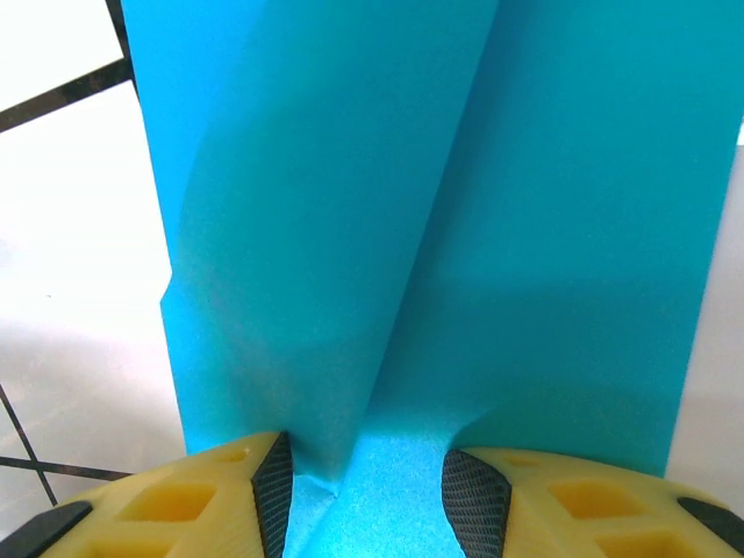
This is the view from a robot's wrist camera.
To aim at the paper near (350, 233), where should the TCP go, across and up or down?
Left: 0.5 cm / up: 4.7 cm
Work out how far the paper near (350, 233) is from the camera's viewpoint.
7.3 cm
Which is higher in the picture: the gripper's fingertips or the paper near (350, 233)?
The paper near (350, 233)
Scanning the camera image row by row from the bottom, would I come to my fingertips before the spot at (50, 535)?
No
